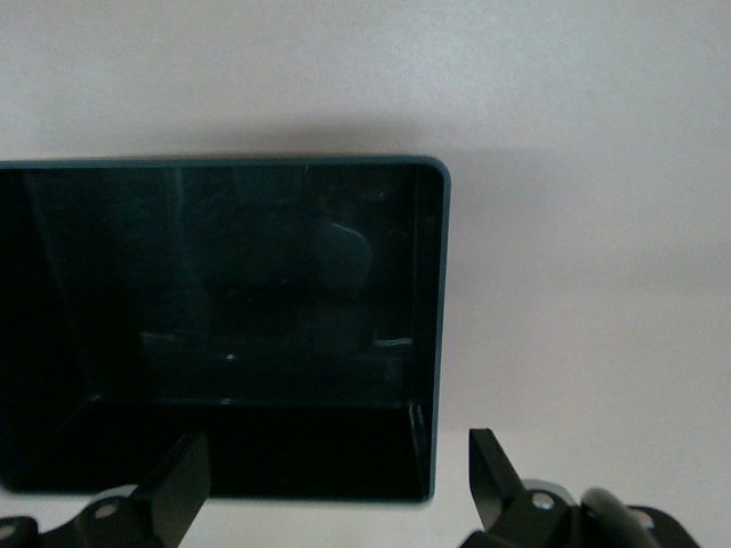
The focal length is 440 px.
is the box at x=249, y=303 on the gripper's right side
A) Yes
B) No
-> B
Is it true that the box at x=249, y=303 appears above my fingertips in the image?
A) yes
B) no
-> A
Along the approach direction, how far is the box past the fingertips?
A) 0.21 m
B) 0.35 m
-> A
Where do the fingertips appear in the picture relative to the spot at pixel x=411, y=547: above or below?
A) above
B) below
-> A
